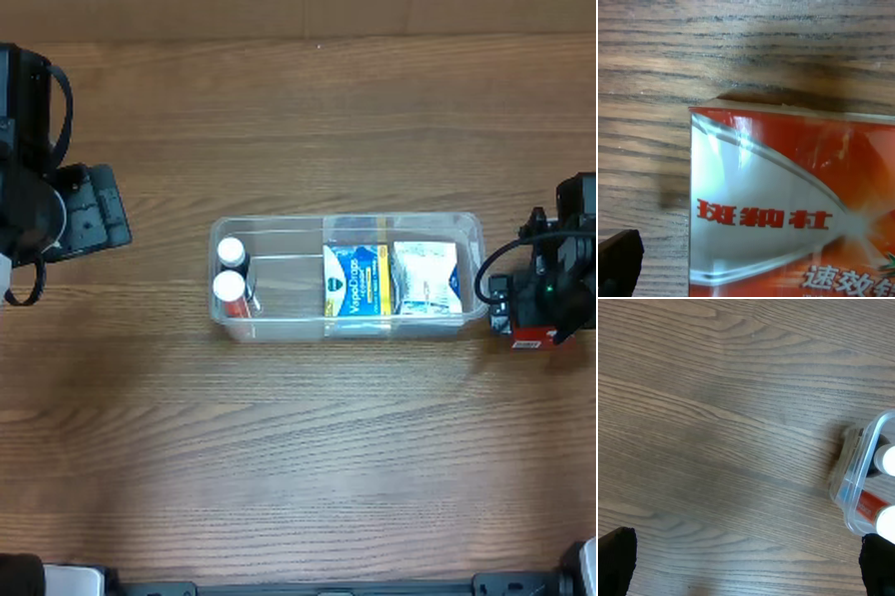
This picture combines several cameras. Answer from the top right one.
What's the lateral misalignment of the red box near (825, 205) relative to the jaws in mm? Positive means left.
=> -16
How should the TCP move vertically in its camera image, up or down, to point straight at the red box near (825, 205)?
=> up
